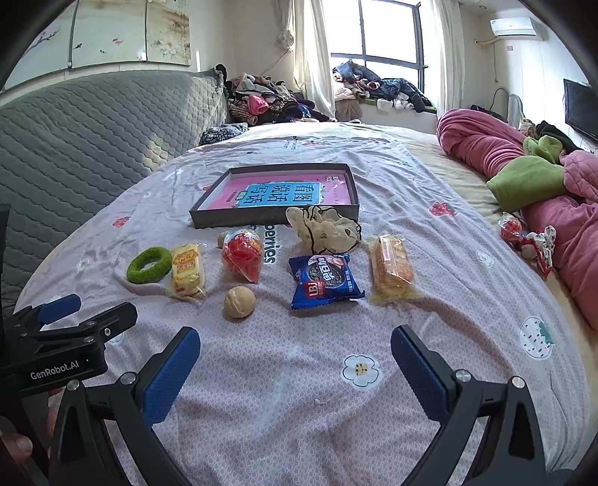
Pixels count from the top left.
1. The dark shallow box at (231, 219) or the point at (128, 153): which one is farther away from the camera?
the point at (128, 153)
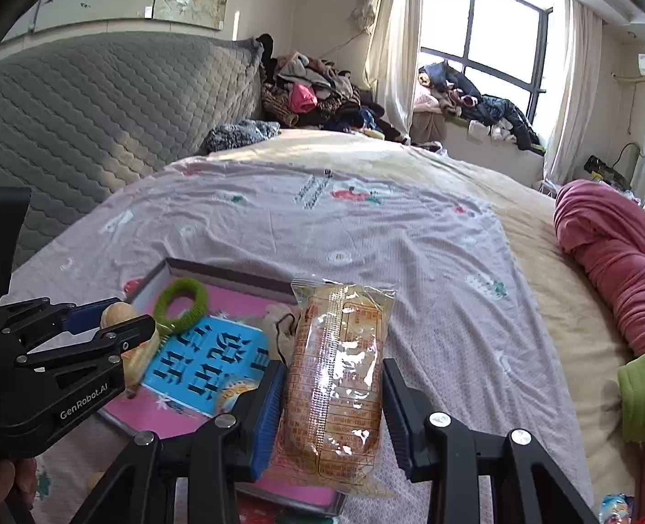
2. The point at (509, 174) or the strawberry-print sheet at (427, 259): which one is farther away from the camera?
the point at (509, 174)
